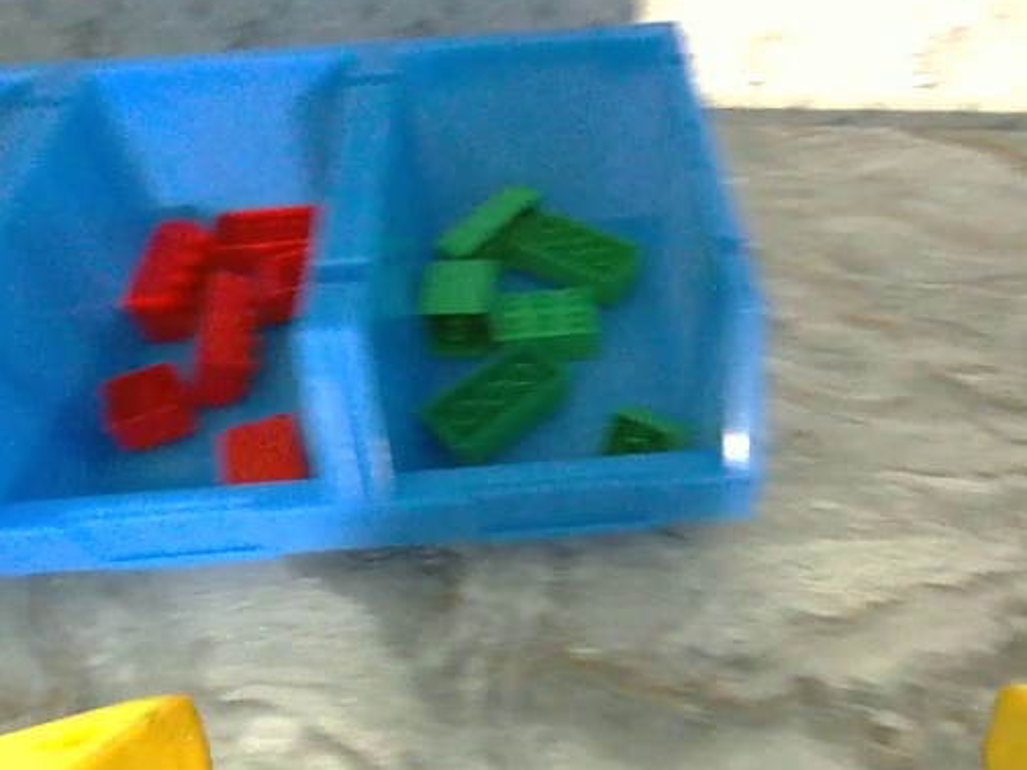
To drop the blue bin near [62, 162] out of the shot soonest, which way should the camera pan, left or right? Right.
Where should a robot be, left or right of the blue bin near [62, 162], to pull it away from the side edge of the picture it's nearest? Right.
